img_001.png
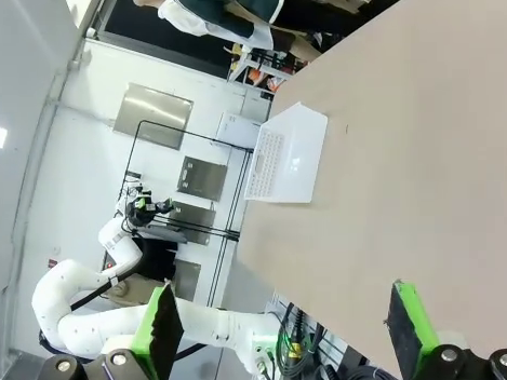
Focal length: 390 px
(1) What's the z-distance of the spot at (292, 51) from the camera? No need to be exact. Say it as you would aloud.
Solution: two thousand five hundred twelve millimetres
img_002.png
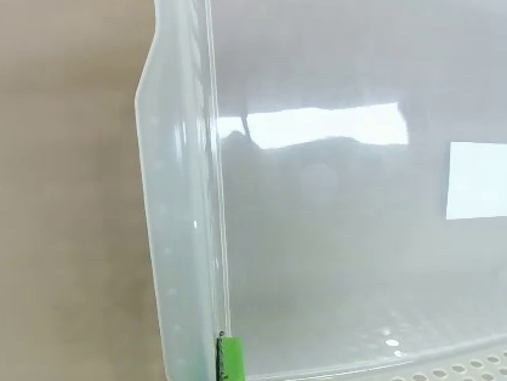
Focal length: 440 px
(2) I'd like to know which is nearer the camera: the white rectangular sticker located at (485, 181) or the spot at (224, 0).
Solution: the spot at (224, 0)
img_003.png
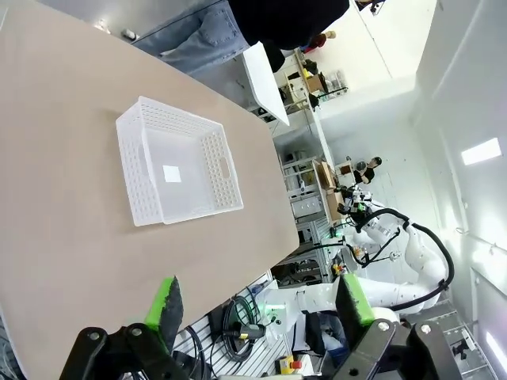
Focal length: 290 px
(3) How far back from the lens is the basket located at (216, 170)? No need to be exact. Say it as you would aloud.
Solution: six hundred eighty-four millimetres
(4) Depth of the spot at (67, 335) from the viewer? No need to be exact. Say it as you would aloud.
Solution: two hundred seventy-six millimetres
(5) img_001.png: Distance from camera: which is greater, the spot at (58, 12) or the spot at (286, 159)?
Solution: the spot at (58, 12)
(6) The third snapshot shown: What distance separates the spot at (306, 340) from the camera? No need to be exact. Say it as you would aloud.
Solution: two thousand two hundred forty-six millimetres
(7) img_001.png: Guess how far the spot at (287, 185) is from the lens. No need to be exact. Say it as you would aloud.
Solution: nine hundred forty-six millimetres
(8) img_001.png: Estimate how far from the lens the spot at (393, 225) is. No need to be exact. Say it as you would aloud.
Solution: five hundred fifteen millimetres
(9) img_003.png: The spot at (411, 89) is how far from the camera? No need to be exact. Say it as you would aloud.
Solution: three thousand eight hundred fourteen millimetres
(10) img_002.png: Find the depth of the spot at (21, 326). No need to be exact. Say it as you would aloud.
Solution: one hundred seventy-six millimetres
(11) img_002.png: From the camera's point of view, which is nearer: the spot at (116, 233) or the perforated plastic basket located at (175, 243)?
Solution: the perforated plastic basket located at (175, 243)
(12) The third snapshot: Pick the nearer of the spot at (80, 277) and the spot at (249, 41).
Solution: the spot at (80, 277)
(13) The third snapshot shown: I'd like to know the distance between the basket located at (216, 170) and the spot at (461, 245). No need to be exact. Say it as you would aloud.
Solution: four thousand five hundred twenty-five millimetres
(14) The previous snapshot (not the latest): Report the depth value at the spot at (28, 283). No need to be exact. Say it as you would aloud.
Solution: one hundred seventy-two millimetres
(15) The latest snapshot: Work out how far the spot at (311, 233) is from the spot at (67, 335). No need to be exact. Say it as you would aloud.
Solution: two thousand three hundred fifty-eight millimetres
